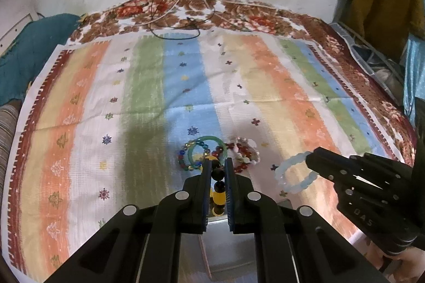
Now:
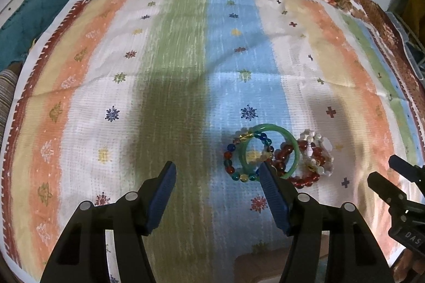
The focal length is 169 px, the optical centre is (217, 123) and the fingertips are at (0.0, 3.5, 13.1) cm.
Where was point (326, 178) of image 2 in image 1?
[253, 165]
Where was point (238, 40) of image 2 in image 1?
[185, 83]
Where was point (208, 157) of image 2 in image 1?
[169, 159]
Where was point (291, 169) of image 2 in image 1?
[224, 162]
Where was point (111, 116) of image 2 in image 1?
[106, 141]
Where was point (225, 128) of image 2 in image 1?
[178, 141]
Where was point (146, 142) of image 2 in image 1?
[130, 154]
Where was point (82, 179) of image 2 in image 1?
[89, 183]
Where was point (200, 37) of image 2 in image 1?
[159, 85]
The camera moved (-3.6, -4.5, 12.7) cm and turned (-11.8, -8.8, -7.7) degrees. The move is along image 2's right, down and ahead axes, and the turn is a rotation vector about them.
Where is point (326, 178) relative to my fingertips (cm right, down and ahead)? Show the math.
In image 1: (253, 165)
Lens distortion: too large to triangulate
Estimated depth ≈ 19.1 cm
Right of the camera ≈ 15.3 cm
Down from the camera ≈ 7.8 cm
Offset = (right, down, depth) - fingertips = (15.3, 7.8, 19.1) - (0.0, 3.5, 13.1) = (15.3, 4.3, 6.0) cm
Between the fingers? no
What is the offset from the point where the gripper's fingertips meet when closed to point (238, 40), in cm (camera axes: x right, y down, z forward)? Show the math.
In image 1: (185, 83)
Lens distortion: too large to triangulate
Estimated depth ≈ 27.4 cm
Right of the camera ≈ 3.7 cm
Down from the camera ≈ -14.7 cm
Offset = (right, down, depth) - fingertips = (3.7, -14.7, 27.4) - (0.0, 3.5, 13.1) = (3.7, -18.2, 14.3) cm
Between the fingers? no
